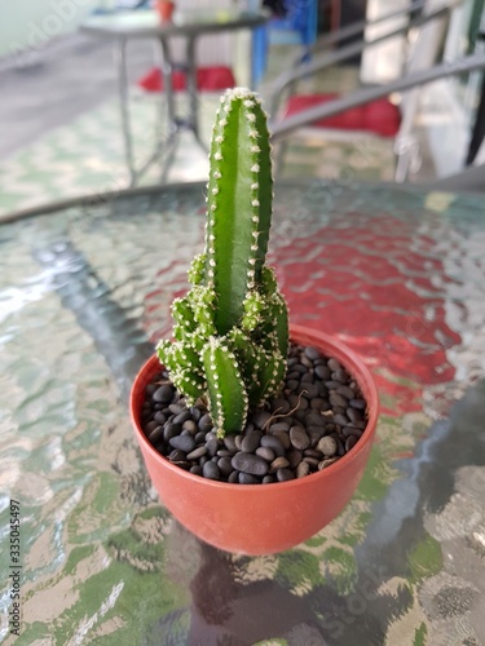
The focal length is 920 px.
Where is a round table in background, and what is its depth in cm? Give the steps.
Pixel: (164, 36)
Edges: (131, 185), (185, 10)
Span in the image = sqrt((185 - 131)**2 + (185 - 10)**2) = 183 px
Physical span ~ 69.1 cm
Depth = focal length * physical span / span in the image = 920 * 69.1 / 183 = 347.4 cm
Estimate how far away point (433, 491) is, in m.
0.99
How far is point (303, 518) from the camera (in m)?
0.86
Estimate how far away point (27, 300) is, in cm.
128.0
